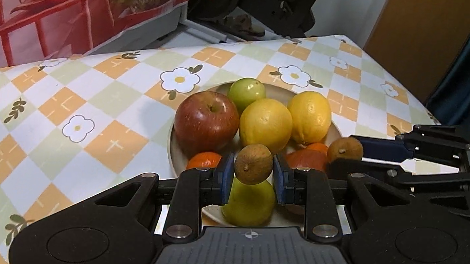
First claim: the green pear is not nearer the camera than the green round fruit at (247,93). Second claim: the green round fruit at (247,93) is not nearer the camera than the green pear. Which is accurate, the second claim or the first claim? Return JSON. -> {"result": "the second claim"}
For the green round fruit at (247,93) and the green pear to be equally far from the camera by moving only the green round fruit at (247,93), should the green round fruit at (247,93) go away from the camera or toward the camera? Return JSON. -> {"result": "toward the camera"}
